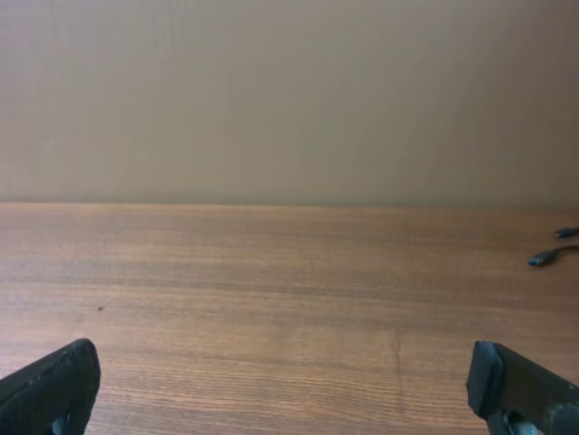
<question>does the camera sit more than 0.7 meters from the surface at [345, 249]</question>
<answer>No.</answer>
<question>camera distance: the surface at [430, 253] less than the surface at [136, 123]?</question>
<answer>Yes.</answer>
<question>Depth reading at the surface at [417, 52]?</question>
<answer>I'd estimate 0.542 meters.</answer>
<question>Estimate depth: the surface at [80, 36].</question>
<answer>Close to 0.570 meters.</answer>
